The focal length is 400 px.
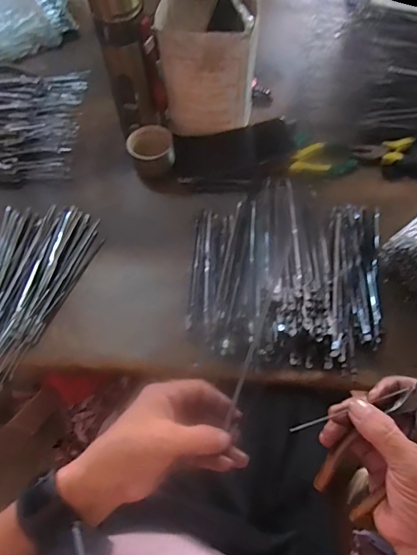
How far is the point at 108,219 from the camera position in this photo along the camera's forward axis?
0.571m

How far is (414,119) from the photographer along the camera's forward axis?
0.592 metres

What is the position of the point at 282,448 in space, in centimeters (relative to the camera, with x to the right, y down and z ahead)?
(8.2, 19.1, 43.4)

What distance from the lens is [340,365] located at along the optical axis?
440 millimetres

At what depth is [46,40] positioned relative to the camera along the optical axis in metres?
0.748

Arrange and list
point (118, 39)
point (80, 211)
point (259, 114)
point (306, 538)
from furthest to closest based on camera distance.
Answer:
point (259, 114) > point (80, 211) > point (118, 39) > point (306, 538)

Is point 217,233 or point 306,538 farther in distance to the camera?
point 217,233

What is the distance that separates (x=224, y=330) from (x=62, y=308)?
0.208m

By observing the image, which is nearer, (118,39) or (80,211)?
(118,39)

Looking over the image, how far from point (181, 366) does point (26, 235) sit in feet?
0.930

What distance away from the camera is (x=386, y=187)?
559 millimetres

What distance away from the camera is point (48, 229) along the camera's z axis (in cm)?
54.9

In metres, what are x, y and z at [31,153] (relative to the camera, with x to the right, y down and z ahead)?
(-0.262, -0.183, 0.602)

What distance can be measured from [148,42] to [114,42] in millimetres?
44

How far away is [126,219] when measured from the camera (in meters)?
0.571

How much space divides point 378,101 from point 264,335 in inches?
15.31

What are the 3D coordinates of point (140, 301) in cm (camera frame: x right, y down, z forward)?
(-8.7, 3.1, 50.9)

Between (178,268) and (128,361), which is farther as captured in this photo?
(178,268)

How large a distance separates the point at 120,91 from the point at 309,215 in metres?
0.294

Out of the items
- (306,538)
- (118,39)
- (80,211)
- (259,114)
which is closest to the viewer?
(306,538)

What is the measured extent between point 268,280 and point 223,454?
213 millimetres

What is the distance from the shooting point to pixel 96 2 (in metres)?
0.462

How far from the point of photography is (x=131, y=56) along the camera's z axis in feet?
1.649
